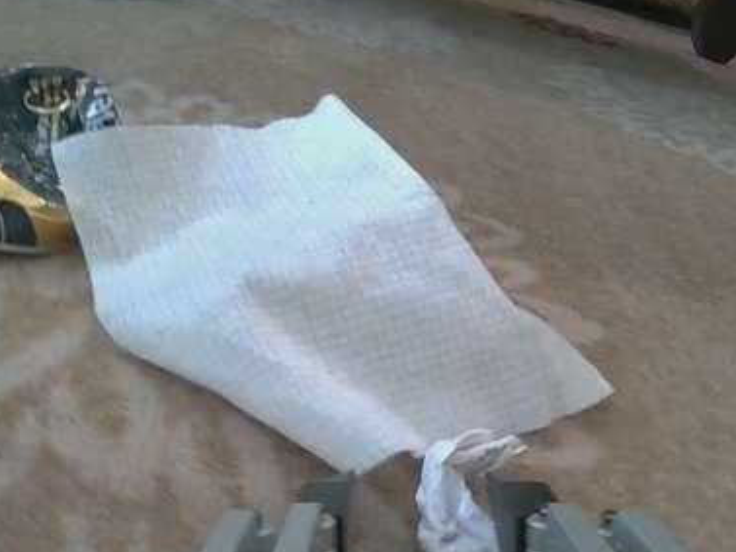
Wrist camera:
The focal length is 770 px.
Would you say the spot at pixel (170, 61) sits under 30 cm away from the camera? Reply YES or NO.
NO
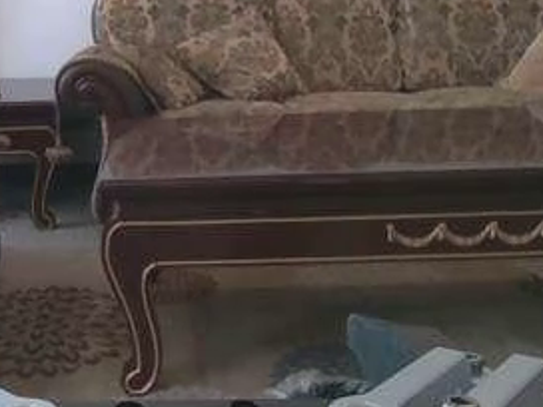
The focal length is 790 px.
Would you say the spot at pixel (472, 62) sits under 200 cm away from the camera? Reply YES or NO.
NO
